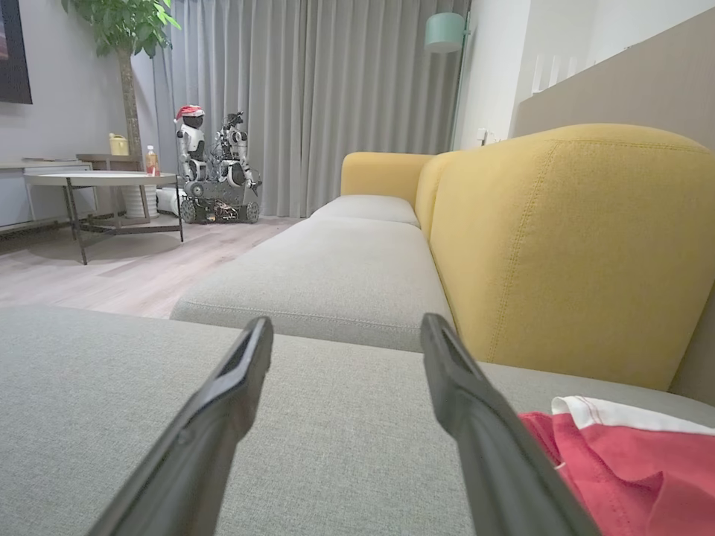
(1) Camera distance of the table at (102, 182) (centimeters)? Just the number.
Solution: 195.3
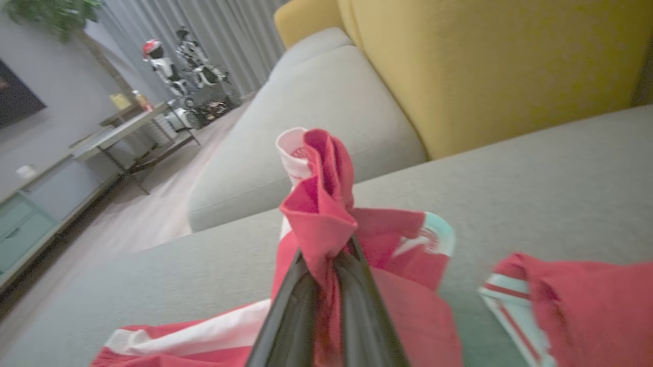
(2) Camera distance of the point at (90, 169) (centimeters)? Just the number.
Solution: 206.2
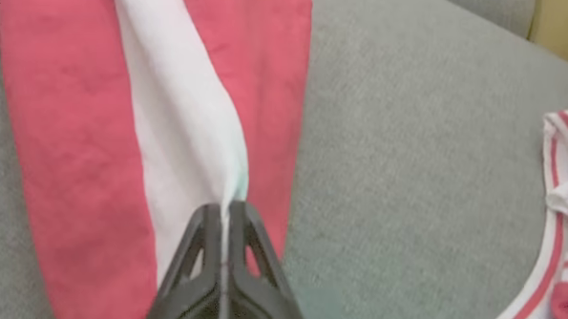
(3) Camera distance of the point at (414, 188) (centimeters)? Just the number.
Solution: 23.2
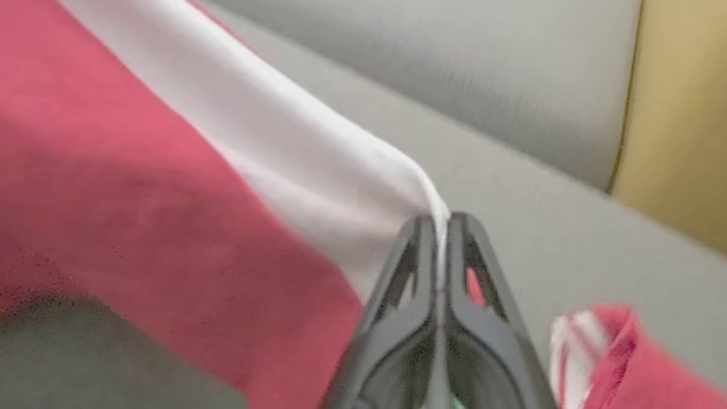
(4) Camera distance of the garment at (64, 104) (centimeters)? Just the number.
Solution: 12.7
